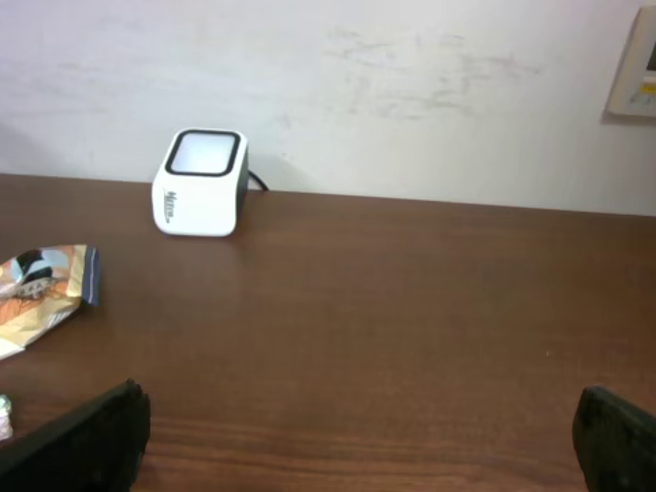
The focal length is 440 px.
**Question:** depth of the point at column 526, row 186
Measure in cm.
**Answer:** 61.6 cm

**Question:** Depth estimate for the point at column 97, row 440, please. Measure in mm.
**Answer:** 80 mm

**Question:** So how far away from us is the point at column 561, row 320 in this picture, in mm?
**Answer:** 394 mm

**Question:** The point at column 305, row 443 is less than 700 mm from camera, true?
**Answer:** Yes

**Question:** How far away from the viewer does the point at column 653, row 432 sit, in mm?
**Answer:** 68 mm

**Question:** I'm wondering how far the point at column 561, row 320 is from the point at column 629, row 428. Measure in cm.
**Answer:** 36.3 cm

